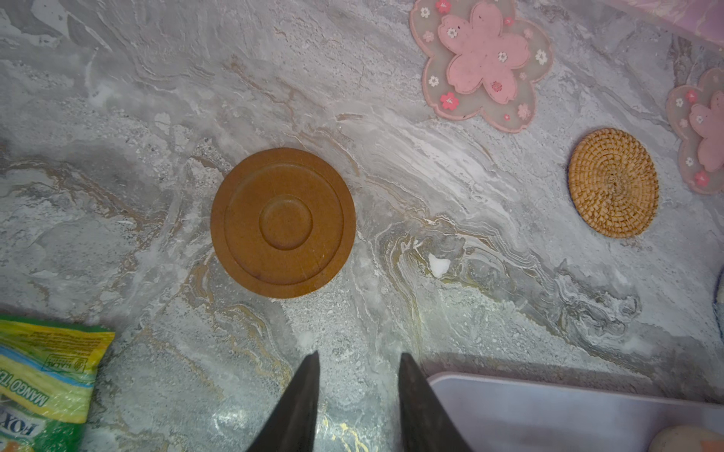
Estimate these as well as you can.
the wooden coaster at (283, 209) span across (cm): 10.9
